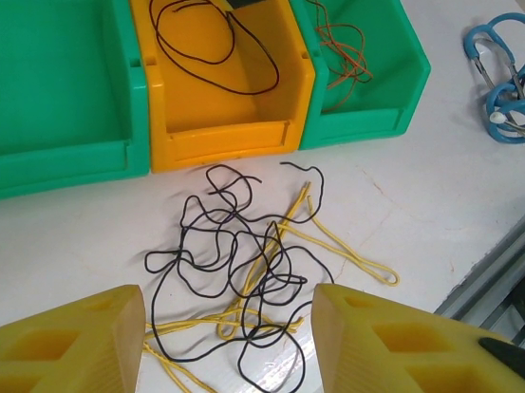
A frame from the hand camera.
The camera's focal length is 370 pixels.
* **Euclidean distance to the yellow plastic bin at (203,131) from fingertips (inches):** 7
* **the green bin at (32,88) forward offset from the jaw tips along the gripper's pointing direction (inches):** 8
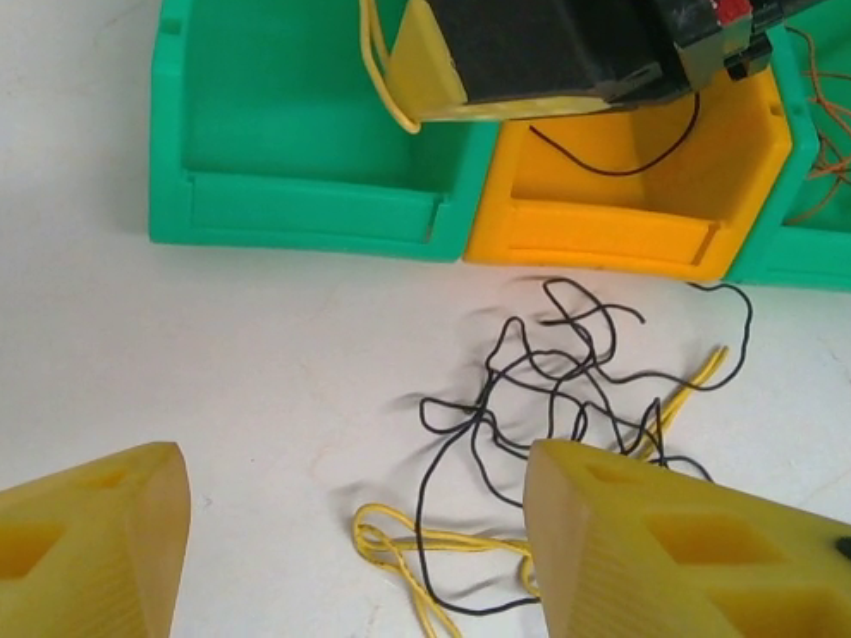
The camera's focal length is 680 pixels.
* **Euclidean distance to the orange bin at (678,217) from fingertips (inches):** 9
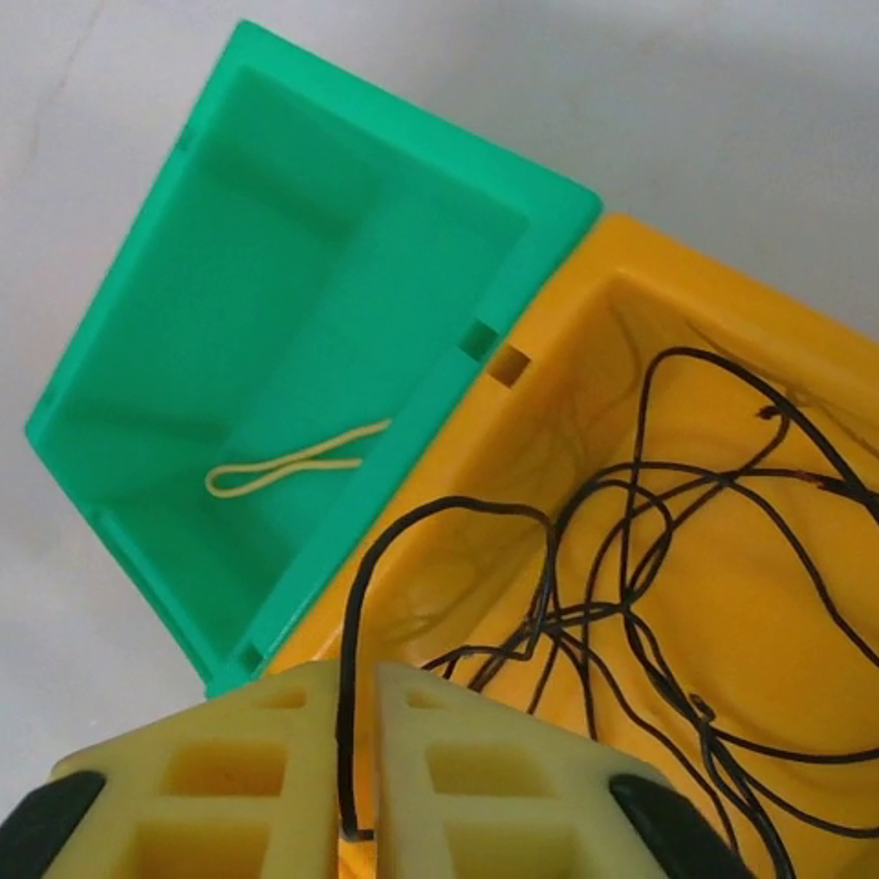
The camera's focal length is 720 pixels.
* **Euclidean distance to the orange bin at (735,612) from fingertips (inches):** 5
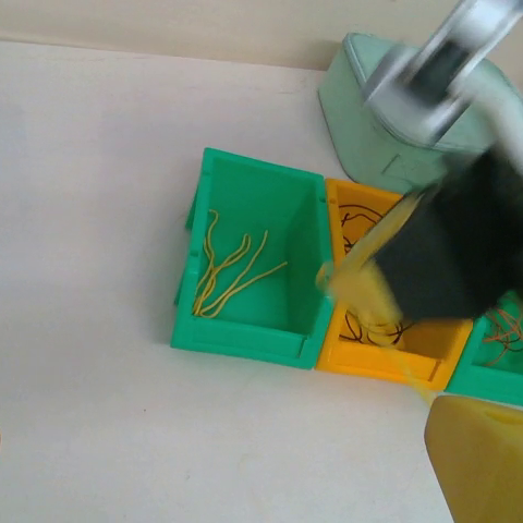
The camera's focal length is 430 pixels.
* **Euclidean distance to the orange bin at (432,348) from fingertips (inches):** 14
